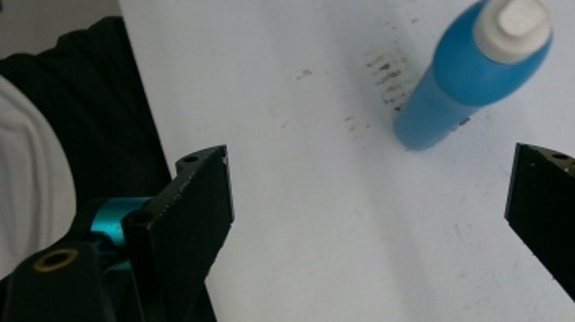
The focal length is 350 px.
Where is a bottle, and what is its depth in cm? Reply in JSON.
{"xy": [493, 47], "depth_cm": 16.5}
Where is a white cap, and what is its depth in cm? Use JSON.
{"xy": [514, 18], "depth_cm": 15.3}
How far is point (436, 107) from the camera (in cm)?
22.0
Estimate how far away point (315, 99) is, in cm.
35.7
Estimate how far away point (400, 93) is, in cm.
35.6
